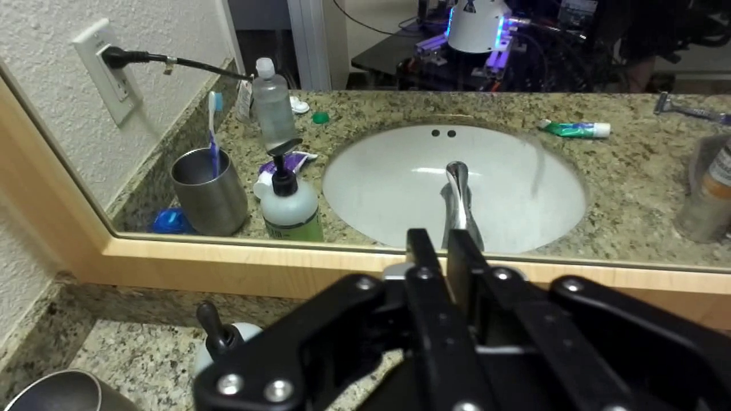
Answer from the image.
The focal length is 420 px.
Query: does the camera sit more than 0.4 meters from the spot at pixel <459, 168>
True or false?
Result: true
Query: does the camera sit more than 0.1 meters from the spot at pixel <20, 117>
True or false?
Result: true
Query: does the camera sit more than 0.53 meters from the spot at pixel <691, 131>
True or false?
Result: true
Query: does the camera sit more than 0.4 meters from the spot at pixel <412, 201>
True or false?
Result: true
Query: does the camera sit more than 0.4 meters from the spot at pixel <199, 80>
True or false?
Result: true
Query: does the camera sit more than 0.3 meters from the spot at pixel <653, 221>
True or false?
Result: true
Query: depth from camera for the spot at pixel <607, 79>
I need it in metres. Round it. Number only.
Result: 0.97
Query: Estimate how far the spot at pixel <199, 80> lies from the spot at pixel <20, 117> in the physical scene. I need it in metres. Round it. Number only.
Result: 0.48
